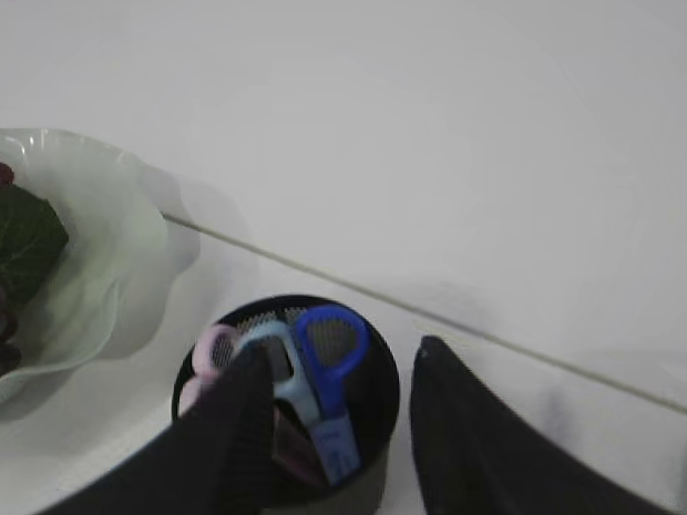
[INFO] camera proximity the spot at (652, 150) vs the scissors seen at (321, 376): scissors seen at (321, 376)
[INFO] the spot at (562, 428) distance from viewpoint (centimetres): 28
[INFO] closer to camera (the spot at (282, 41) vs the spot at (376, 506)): spot at (376, 506)
